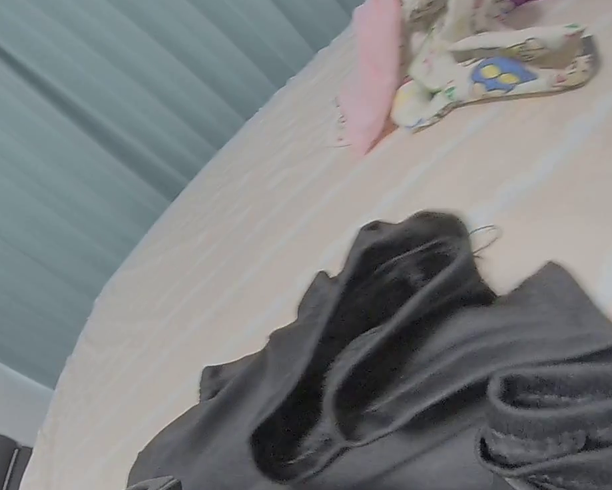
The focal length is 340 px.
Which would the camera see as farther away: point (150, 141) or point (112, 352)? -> point (150, 141)
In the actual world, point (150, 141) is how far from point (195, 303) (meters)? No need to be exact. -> 1.31
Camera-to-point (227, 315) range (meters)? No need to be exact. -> 0.32
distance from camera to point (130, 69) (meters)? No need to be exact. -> 1.31
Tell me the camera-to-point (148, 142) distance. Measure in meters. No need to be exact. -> 1.47
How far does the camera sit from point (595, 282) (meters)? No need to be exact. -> 0.11
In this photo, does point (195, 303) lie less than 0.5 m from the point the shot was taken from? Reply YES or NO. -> YES.
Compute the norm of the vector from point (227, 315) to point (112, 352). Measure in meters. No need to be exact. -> 0.42
